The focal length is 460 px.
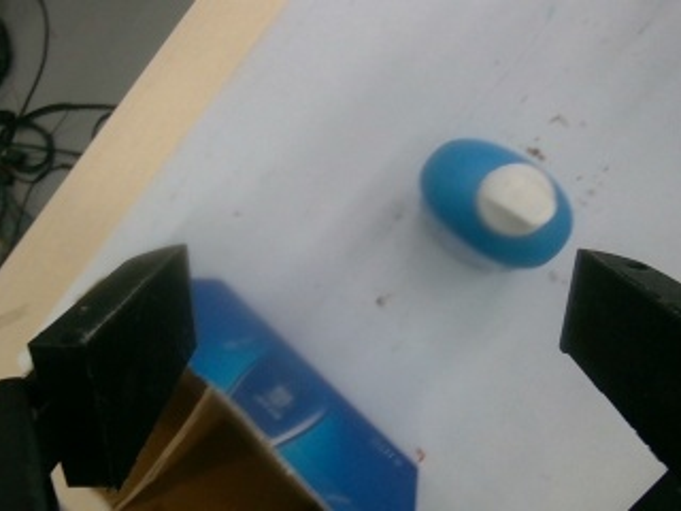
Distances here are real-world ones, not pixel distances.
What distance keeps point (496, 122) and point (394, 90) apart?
9.2 cm

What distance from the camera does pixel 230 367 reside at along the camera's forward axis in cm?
29.6

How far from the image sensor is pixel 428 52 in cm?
40.5

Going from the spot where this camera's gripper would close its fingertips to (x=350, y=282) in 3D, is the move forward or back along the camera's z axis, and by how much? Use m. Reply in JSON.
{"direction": "forward", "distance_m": 0.298}

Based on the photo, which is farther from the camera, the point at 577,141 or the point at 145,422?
the point at 577,141

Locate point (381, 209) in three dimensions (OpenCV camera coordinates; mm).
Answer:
(36, -40, 409)

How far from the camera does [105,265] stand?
45.7 cm

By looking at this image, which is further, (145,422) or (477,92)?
(477,92)

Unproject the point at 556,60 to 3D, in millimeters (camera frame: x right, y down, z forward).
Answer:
(180, -163, 386)

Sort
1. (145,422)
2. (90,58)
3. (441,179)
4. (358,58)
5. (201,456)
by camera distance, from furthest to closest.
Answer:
(90,58) > (358,58) > (201,456) > (441,179) > (145,422)

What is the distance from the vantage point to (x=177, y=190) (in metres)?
0.443

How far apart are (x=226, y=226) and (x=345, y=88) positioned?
0.168m

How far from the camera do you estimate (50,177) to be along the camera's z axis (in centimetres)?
125.5

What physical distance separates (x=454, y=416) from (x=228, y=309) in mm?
210

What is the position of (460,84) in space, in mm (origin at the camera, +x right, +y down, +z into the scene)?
(104, -148, 400)

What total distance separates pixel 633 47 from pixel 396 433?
14.76 inches

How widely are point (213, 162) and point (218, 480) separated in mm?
276

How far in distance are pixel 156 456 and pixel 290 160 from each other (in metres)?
0.265

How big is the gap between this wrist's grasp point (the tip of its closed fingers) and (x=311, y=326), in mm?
310

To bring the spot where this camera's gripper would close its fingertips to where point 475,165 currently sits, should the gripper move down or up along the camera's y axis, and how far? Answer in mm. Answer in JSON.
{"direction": "up", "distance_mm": 52}

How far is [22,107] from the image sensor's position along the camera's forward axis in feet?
4.172

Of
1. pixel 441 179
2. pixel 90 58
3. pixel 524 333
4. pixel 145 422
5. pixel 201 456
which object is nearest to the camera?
pixel 145 422

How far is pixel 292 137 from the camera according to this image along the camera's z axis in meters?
0.424

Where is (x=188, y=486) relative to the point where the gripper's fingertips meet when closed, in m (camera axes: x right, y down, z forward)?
(-0.115, 0.156, 0.209)

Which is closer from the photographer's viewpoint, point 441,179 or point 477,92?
point 441,179

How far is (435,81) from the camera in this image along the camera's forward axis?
0.403 meters

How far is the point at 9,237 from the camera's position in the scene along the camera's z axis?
1270 millimetres
